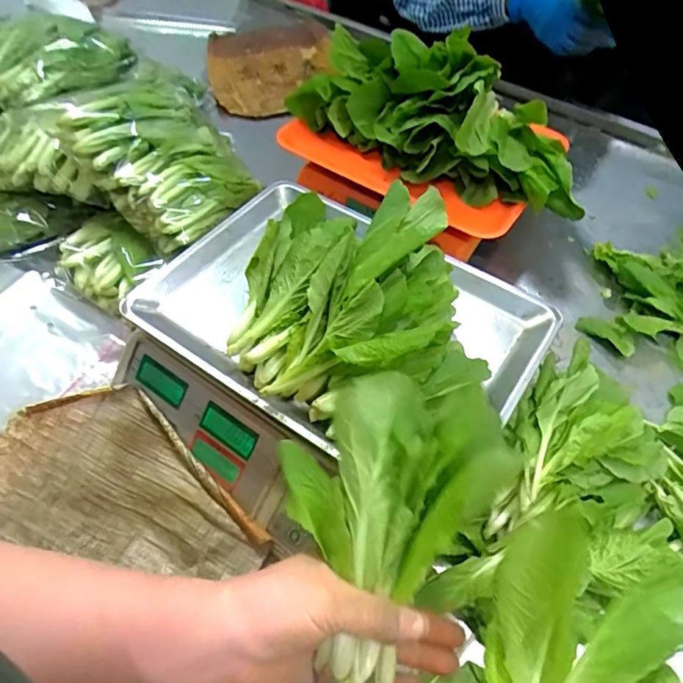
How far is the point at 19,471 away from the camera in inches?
18.88

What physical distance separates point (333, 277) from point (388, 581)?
236 mm

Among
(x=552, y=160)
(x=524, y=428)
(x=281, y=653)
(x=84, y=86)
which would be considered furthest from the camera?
(x=84, y=86)

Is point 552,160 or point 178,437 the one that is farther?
point 552,160

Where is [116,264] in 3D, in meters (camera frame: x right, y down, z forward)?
(-0.252, -0.086, 0.581)

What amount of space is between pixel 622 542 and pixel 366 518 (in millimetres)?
264

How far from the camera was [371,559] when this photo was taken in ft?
0.972

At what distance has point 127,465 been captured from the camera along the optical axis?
1.577ft

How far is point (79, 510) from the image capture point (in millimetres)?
471

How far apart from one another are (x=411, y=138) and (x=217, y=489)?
40.8cm

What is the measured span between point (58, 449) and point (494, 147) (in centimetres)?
52.1

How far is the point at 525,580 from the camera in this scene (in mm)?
272

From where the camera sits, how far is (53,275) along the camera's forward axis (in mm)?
609

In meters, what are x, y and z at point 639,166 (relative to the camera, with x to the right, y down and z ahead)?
(0.471, -0.277, 0.821)

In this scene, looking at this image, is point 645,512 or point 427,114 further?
point 427,114

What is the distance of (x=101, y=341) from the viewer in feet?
1.891

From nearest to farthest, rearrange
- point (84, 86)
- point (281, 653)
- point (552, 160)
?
point (281, 653) < point (552, 160) < point (84, 86)

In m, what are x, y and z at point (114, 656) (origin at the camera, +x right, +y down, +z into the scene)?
(-0.113, 0.157, 0.258)

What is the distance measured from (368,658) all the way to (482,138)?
1.533 ft

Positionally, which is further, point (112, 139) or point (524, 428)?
point (112, 139)

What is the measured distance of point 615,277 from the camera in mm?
656

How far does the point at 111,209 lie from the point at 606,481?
1.940ft

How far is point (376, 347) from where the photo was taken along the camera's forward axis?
37.8 centimetres
